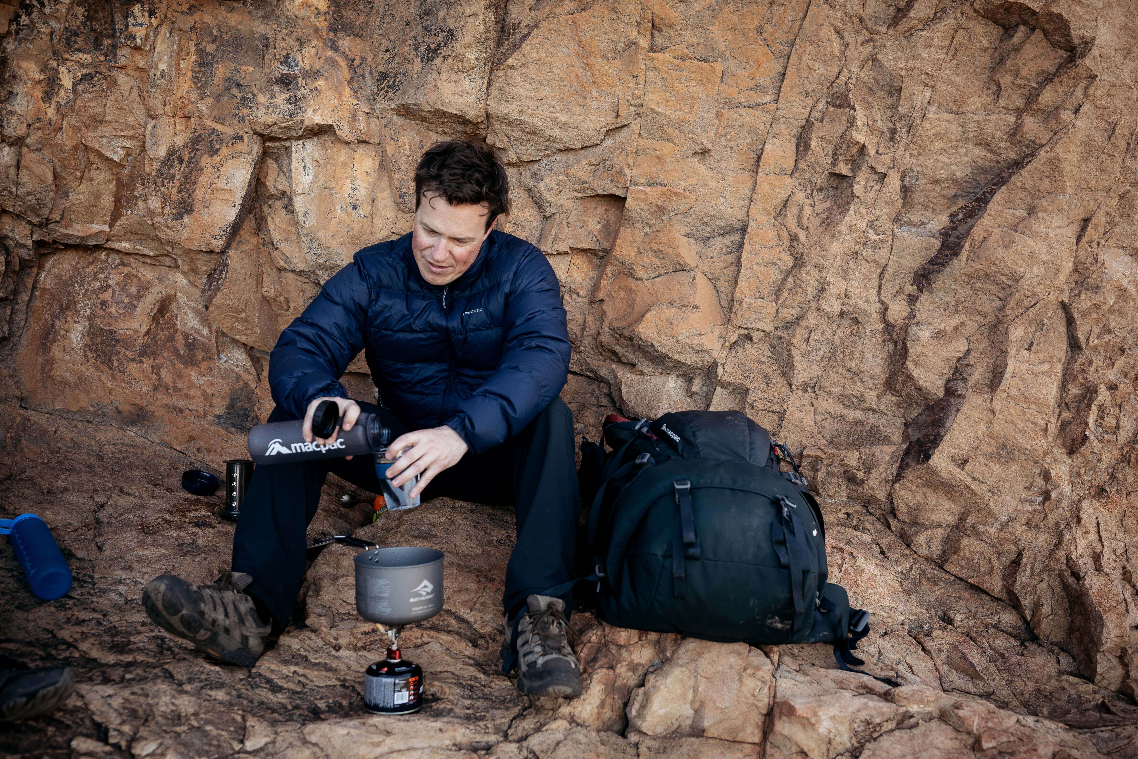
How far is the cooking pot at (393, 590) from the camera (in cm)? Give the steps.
Edge pixels: (355, 585), (443, 585)
True span ≈ 23.5 cm
Span in the image = 443 - 355 = 88 px
Focal length ≈ 710 px
Distance = focal length × true span / span in the image = 710 × 23.5 / 88 = 189.6 cm
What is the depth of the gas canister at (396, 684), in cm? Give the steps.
Edge pixels: (389, 647), (389, 714)
True span ≈ 18.8 cm
Span in the image = 714 - 647 = 67 px
Distance = focal length × true span / span in the image = 710 × 18.8 / 67 = 199.2 cm
